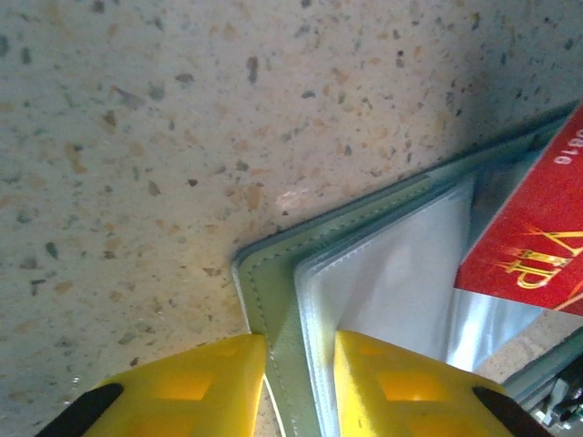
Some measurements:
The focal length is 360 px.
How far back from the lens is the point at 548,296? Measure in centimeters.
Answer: I'd say 9.9 cm.
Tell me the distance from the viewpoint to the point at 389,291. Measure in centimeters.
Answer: The camera is 10.1 cm from the point at 389,291.
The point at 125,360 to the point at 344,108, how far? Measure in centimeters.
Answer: approx 7.1 cm
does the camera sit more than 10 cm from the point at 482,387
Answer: No
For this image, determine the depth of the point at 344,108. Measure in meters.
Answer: The point at 344,108 sits about 0.076 m away.
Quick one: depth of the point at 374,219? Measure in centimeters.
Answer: Estimated at 9.3 cm.
